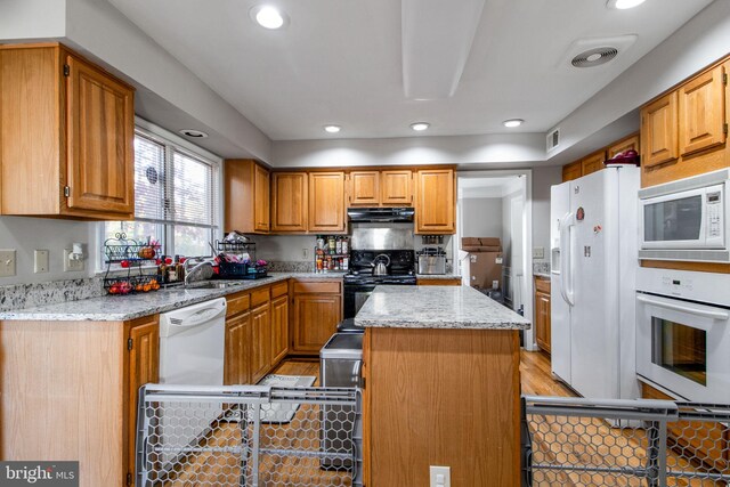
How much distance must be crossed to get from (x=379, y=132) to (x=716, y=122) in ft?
8.52

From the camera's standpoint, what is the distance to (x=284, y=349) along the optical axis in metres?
3.53

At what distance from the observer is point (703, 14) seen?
5.78 ft

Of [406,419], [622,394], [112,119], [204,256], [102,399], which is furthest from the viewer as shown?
[204,256]

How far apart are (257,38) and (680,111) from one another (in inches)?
96.8

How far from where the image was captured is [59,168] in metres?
1.53

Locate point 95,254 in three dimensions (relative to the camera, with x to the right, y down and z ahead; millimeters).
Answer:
(-1593, 67, 2035)

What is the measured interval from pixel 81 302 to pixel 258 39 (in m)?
1.74

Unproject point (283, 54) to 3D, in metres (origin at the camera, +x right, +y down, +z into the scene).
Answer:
(-0.51, -1.19, 2.16)

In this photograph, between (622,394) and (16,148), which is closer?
(16,148)

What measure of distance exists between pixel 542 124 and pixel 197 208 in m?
3.43

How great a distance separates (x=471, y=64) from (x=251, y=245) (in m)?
3.02

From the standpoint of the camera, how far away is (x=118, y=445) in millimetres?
1502

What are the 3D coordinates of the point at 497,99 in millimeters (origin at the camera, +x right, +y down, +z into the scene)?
(1095, -1184, 2840)

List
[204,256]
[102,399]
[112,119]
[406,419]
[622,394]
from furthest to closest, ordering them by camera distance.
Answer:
1. [204,256]
2. [622,394]
3. [112,119]
4. [102,399]
5. [406,419]

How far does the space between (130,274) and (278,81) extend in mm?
1683

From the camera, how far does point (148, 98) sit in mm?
2104

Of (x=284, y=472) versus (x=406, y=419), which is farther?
(x=284, y=472)

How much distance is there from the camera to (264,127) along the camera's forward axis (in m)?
3.53

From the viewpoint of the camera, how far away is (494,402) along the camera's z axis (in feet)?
4.09

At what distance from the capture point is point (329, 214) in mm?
3979

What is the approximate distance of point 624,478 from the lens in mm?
1741

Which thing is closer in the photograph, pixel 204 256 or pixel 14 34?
pixel 14 34
